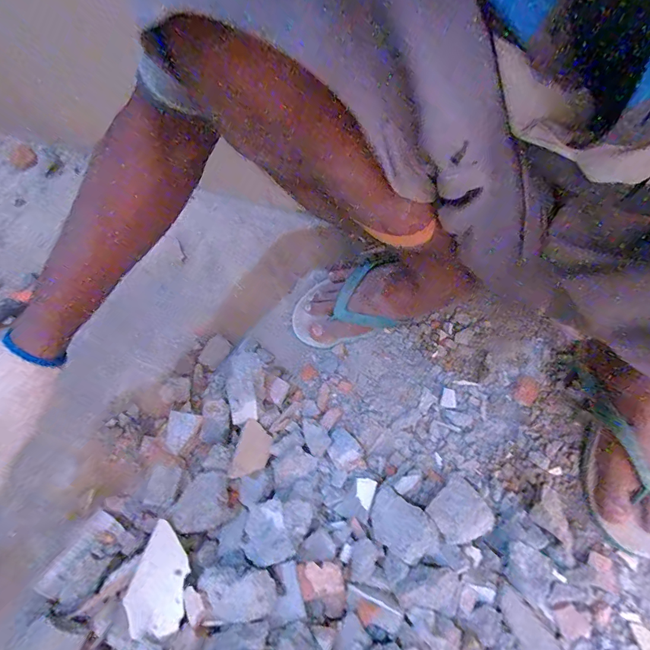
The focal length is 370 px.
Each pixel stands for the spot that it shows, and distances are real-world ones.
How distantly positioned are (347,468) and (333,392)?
100mm

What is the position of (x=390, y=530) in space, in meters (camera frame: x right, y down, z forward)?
(0.071, 0.220, 0.381)

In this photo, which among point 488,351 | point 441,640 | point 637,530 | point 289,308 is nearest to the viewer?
point 441,640

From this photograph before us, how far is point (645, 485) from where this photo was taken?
385mm

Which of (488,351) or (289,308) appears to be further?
(289,308)

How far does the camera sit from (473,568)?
14.05 inches

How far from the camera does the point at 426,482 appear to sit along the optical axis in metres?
0.422

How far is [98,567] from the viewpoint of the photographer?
0.380 meters

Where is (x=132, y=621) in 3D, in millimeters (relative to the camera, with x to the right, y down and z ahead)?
(-174, 271, 331)

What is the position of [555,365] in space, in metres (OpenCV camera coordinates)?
(0.313, 0.057, 0.487)

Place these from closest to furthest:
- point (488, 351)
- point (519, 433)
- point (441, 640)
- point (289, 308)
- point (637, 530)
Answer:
point (441, 640) < point (637, 530) < point (519, 433) < point (488, 351) < point (289, 308)

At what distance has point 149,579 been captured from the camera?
350mm

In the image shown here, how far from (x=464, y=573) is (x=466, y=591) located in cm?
1.5

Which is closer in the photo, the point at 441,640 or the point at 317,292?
the point at 441,640

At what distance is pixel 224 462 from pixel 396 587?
0.218m

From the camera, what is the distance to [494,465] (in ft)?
1.419

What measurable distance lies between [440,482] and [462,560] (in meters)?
0.082

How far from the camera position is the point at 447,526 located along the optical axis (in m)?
0.375

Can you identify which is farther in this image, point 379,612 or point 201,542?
point 201,542

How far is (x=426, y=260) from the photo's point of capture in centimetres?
54.7

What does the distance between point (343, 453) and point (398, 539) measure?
4.16 inches

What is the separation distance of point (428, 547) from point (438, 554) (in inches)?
0.45

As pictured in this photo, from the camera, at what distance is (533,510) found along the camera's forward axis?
39.6cm
